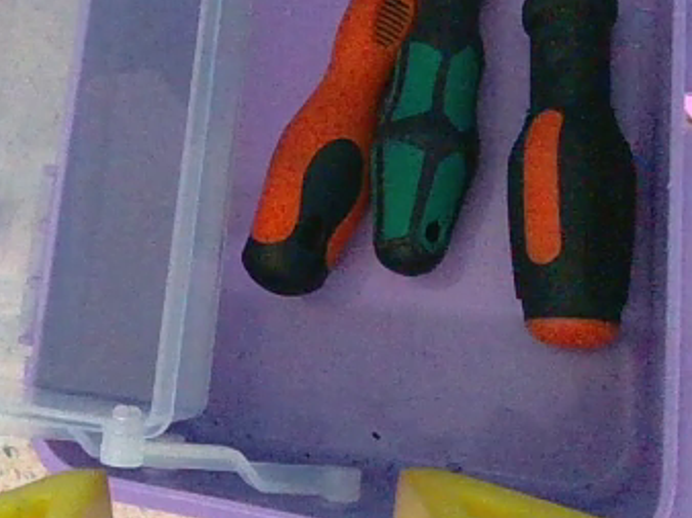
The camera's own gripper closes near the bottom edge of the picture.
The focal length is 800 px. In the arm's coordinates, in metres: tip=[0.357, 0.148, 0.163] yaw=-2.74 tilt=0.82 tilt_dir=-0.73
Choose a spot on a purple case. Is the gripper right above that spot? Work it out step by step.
Purple case: pixel (680, 328)
Going straight down, the gripper lands at: (473, 458)
Error right in the picture ≈ 0.052 m
Error up in the picture ≈ 0.025 m
Picture right, in the arm's axes = (cos(yaw), sin(yaw)) = (cos(-2.74), sin(-2.74)) = (-0.920, -0.391)
Picture up, in the arm's axes = (-sin(yaw), cos(yaw)) = (0.391, -0.920)
Move = error right × picture right + error up × picture up = 0.052 × (-0.920, -0.391) + 0.025 × (0.391, -0.920) = (-0.038, -0.043) m
Target = tip + move = (0.357, 0.148) + (-0.038, -0.043) = (0.319, 0.105) m
Length of the move = √((-0.038)² + (-0.043)²) = 0.057 m
Lined up (within 0.02 m)? 0.057 ≥ 0.02, so no
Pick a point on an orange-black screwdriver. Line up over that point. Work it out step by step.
Orange-black screwdriver: pixel (320, 164)
Going straight down, the gripper lands at: (473, 458)
Error right in the picture ≈ -0.031 m
Error up in the picture ≈ 0.081 m
Picture right, in the arm's axes = (cos(yaw), sin(yaw)) = (cos(-2.74), sin(-2.74)) = (-0.920, -0.391)
Picture up, in the arm's axes = (-sin(yaw), cos(yaw)) = (0.391, -0.920)
Move = error right × picture right + error up × picture up = -0.031 × (-0.920, -0.391) + 0.081 × (0.391, -0.920) = (0.060, -0.062) m
Target = tip + move = (0.357, 0.148) + (0.060, -0.062) = (0.417, 0.086) m
Length of the move = √(0.060² + (-0.062)²) = 0.086 m
Lined up before moving (within 0.02 m)? 0.086 ≥ 0.02, so no
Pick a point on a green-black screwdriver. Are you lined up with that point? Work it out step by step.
Green-black screwdriver: pixel (433, 123)
Going straight down, the gripper lands at: (473, 458)
Error right in the picture ≈ 0.002 m
Error up in the picture ≈ 0.087 m
Picture right, in the arm's axes = (cos(yaw), sin(yaw)) = (cos(-2.74), sin(-2.74)) = (-0.920, -0.391)
Picture up, in the arm's axes = (-sin(yaw), cos(yaw)) = (0.391, -0.920)
Move = error right × picture right + error up × picture up = 0.002 × (-0.920, -0.391) + 0.087 × (0.391, -0.920) = (0.032, -0.081) m
Target = tip + move = (0.357, 0.148) + (0.032, -0.081) = (0.389, 0.067) m
Length of the move = √(0.032² + (-0.081)²) = 0.087 m
Lined up (within 0.02 m)? 0.087 ≥ 0.02, so no
